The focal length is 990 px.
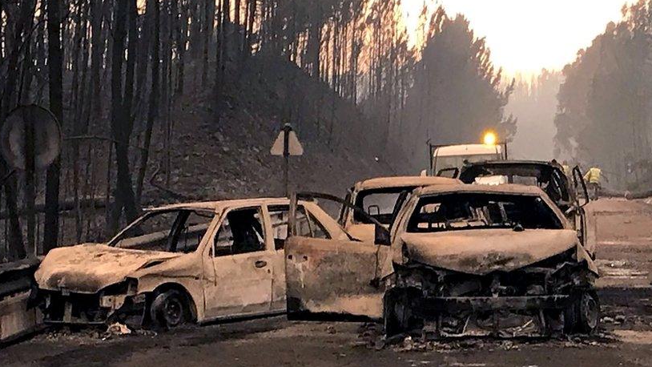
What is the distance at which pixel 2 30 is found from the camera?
63.8 feet

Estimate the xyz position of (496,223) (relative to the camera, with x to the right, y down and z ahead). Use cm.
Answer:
(206, 48, 1195)

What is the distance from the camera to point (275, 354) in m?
8.91

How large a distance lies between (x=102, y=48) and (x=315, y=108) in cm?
3086

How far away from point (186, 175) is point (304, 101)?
2918 cm

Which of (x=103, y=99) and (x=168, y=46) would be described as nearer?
(x=168, y=46)

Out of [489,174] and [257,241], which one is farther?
[489,174]

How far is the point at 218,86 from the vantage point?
148 ft

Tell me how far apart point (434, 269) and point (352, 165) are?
180ft

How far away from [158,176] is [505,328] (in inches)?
1233

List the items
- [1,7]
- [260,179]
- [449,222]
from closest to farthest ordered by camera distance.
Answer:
[449,222], [1,7], [260,179]

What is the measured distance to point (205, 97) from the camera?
51.9m

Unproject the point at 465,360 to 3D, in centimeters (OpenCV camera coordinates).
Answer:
(117, 149, 828)

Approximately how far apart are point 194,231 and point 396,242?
630cm

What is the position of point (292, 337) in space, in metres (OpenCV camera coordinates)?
(-0.34, 1.56, 10.00)

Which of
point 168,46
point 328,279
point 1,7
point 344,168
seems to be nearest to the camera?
point 328,279

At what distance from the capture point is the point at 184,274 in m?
10.2

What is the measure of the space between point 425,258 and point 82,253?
409cm

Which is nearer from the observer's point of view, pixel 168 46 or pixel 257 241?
pixel 257 241

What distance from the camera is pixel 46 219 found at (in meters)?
15.0

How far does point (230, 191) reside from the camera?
3972 cm

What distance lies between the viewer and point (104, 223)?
30.8 m

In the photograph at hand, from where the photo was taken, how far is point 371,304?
9168mm
